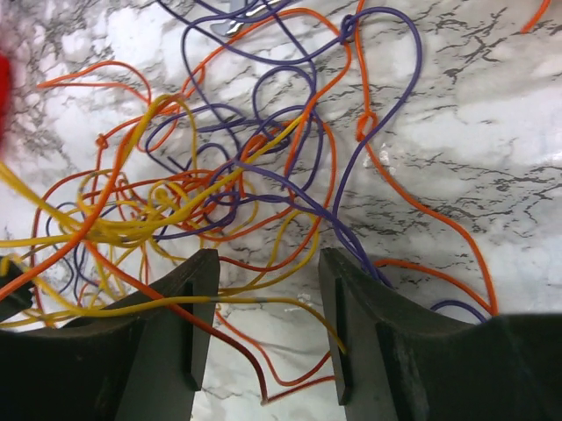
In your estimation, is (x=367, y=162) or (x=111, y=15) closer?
(x=367, y=162)

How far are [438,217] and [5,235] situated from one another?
0.387 meters

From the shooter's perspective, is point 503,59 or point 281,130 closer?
point 503,59

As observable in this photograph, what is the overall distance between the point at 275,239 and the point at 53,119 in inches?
8.86

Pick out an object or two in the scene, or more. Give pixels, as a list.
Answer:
- red wire (230,343)
- yellow wire (255,301)

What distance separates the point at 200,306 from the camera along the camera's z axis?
0.111 meters

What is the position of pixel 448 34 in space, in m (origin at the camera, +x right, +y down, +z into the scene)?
(0.060, -0.064, 0.123)

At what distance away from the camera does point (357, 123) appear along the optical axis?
0.468 ft

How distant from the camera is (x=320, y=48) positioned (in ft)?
0.488

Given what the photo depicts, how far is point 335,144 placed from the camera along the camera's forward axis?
0.149 meters

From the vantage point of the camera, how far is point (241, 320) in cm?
18.3

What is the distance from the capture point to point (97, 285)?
0.824 feet

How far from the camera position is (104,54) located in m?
0.232

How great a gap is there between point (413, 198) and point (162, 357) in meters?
0.103

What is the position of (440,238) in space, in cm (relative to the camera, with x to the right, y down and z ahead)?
(5.9, 1.0, 12.9)

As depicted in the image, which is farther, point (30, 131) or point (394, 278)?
point (30, 131)

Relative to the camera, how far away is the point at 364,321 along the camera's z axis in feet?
0.246

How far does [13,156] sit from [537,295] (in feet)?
1.296
